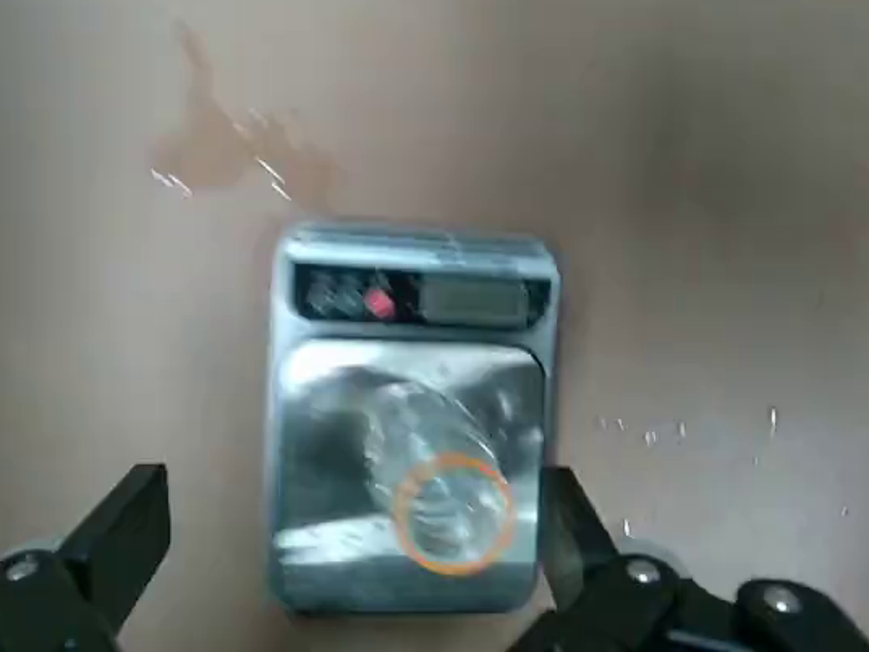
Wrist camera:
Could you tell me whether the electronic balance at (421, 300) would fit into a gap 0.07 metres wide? no
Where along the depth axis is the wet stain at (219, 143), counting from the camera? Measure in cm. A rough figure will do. 35 centimetres
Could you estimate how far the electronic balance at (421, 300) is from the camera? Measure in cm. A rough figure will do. 34 centimetres
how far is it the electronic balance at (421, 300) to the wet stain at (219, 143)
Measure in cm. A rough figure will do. 14 centimetres
